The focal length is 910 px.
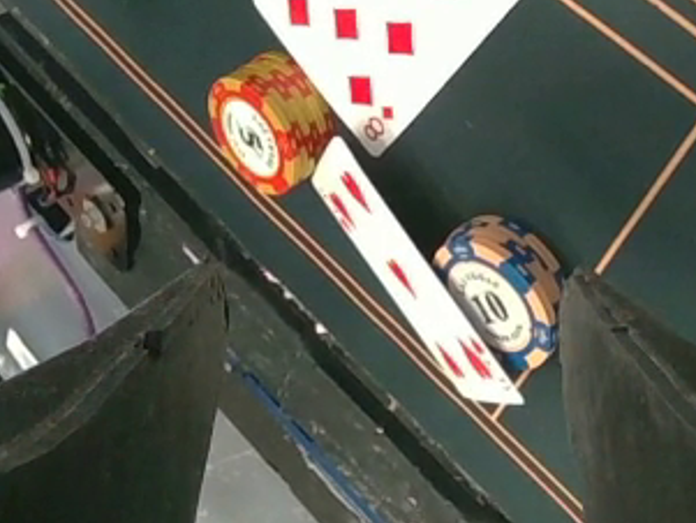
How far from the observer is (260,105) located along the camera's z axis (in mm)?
267

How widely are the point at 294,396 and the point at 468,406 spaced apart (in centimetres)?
13.6

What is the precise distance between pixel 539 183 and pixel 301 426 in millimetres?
248

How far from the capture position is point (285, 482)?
1.610ft

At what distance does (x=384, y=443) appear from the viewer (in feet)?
1.276

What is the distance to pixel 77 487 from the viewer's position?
87mm

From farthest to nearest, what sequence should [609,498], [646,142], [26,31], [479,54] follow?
1. [26,31]
2. [479,54]
3. [646,142]
4. [609,498]

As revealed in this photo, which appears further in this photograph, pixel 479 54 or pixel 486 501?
pixel 486 501

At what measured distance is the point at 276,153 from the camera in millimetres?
275

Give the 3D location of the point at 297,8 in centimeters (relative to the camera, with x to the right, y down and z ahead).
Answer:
(-1.5, -7.4, 26.0)

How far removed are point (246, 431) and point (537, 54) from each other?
13.05 inches

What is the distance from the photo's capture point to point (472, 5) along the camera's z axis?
0.210 m

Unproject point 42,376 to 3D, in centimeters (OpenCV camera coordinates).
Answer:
(-3.2, 1.2, 10.0)

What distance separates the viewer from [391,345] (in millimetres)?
326

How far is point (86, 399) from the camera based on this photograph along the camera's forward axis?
0.093 meters

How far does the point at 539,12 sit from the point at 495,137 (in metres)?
0.040

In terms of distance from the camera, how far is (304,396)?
42.3 centimetres

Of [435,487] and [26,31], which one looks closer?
[435,487]

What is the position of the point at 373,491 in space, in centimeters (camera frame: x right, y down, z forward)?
(1.2, 10.2, 42.0)

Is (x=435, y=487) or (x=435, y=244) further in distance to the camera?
(x=435, y=487)

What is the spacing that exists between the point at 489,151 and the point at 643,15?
65mm

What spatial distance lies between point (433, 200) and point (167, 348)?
157mm

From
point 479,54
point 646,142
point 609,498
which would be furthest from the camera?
point 479,54
